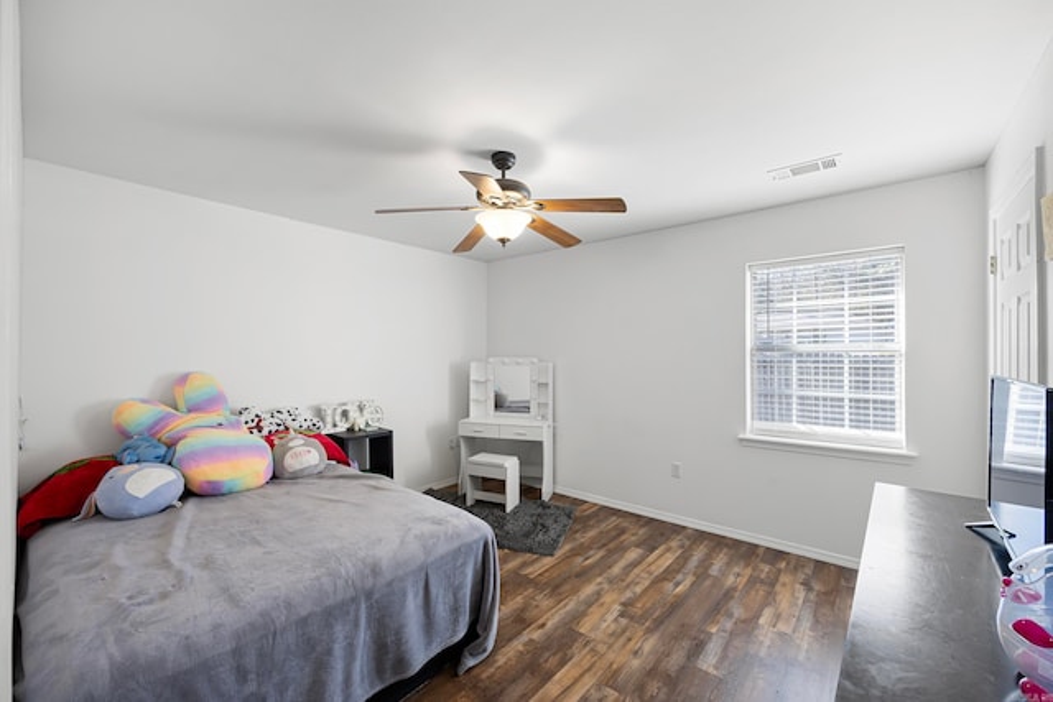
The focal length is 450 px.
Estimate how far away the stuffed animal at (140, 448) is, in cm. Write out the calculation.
Edge pixels: (115, 454), (173, 453)
True span ≈ 32.1 cm
Apparent span = sqrt((173 - 115)^2 + (454 - 453)^2) = 58 px
Depth = focal length * true span / apparent span = 450 * 32.1 / 58 = 249.1 cm
